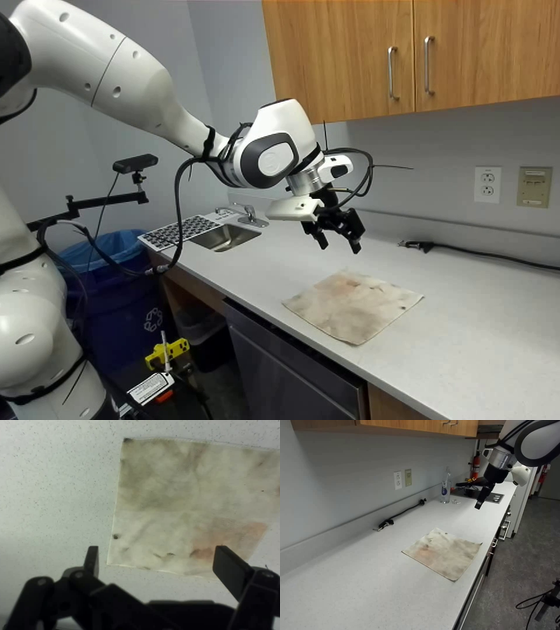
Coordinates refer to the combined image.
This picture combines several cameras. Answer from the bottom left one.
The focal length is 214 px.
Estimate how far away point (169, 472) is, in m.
0.360
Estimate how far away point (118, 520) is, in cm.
42.7
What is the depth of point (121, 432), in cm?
33.4
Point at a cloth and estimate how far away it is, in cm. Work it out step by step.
Pixel: (188, 493)
Edges: (116, 498), (275, 518)
Size in the image = √((275 − 116)² + (518 − 498)²) = 160 px
True size ≈ 28.8 cm
Depth = focal length × true size / size in the image = 214 × 28.8 / 160 = 38.5 cm
